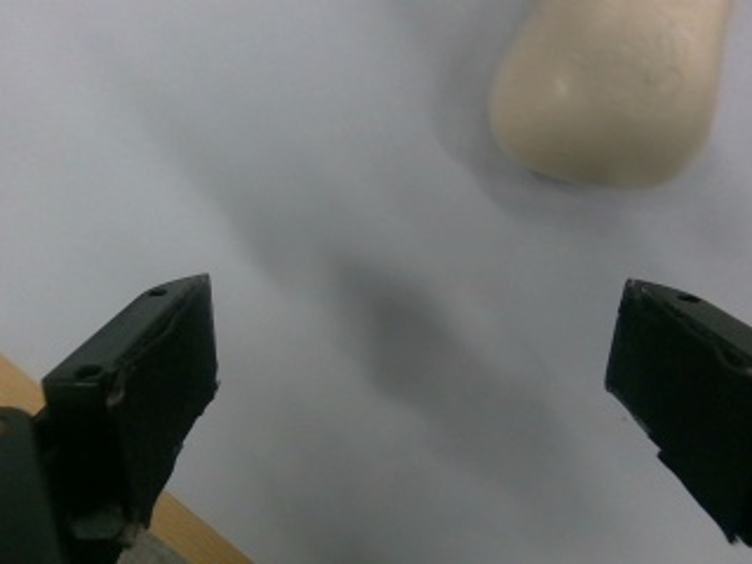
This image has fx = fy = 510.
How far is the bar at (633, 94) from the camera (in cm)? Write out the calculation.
Physical size ≈ 4.8 cm
Opposite edges: (489, 94), (715, 94)
Apparent size = 715 − 489 = 226 px
Depth = focal length × physical size / apparent size = 510 × 4.8 / 226 = 10.8 cm
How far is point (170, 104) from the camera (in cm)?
13.3
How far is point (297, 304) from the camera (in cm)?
14.7
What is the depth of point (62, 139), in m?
0.134
